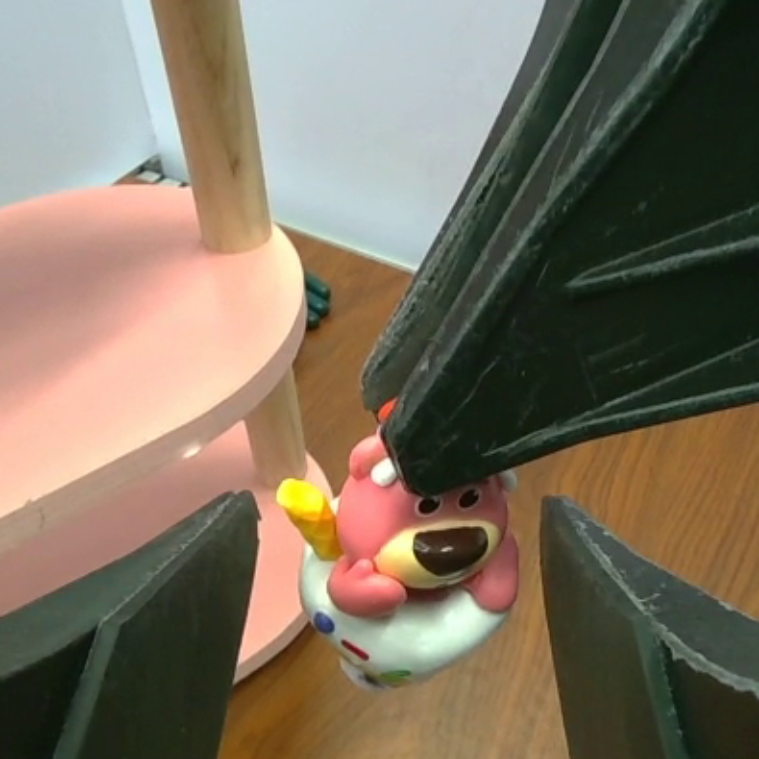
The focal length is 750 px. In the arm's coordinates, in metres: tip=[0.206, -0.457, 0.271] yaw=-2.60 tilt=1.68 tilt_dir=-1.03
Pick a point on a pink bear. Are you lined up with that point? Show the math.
Pink bear: pixel (412, 548)
Spot straight below the gripper: (397, 515)
Gap right in the image ≈ 0.003 m
Gap up in the image ≈ -0.022 m
Image right, in the arm's axes = (cos(yaw), sin(yaw)) = (cos(-2.60), sin(-2.60)) = (-0.857, -0.516)
Image up, in the arm's axes = (-sin(yaw), cos(yaw)) = (0.516, -0.857)
Move = gap right × image right + gap up × image up = 0.003 × (-0.857, -0.516) + (-0.022) × (0.516, -0.857) = (-0.014, 0.017) m
Goal = tip + move = (0.206, -0.457) + (-0.014, 0.017) = (0.192, -0.440) m
Distance to move = √((-0.014)² + 0.017²) = 0.022 m
Lined up (within 0.02 m)? 0.022 ≥ 0.02, so no
